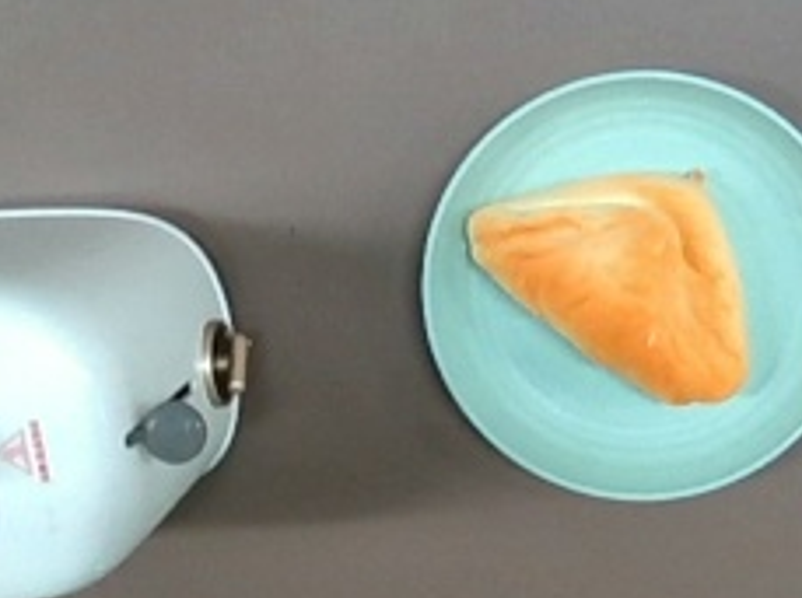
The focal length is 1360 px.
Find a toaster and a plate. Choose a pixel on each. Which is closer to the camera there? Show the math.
Toaster: pixel (78, 340), depth ≈ 49.3 cm
Plate: pixel (537, 400), depth ≈ 64.3 cm
Compare the depths: 49.3 < 64.3
Closer: toaster
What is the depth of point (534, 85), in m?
0.610
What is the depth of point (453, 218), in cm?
61.3
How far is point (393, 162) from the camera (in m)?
0.620
